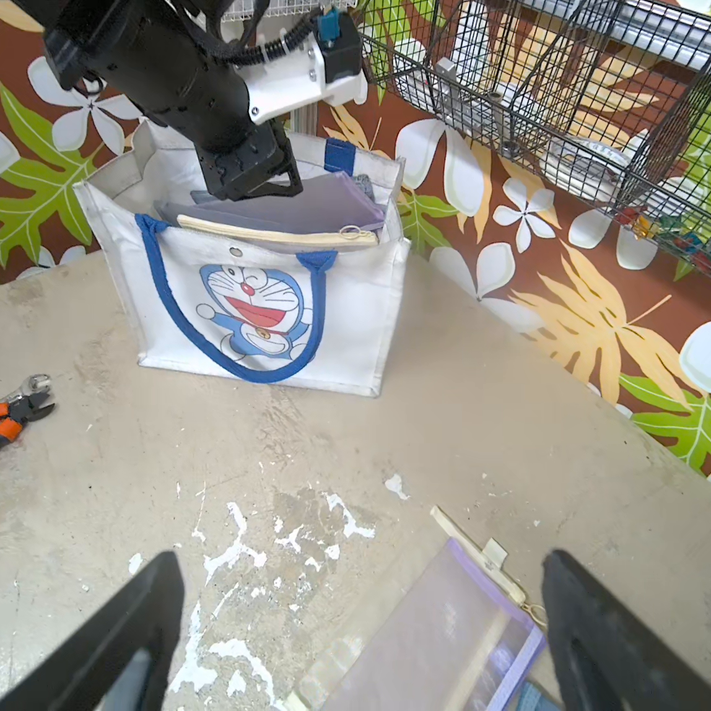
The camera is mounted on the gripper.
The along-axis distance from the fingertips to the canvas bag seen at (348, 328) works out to 37 cm.
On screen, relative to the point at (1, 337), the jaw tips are lower.
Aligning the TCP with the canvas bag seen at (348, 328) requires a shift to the left.
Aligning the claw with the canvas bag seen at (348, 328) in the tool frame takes 2 cm to the left and 12 cm down.
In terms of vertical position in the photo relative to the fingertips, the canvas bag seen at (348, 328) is further up.
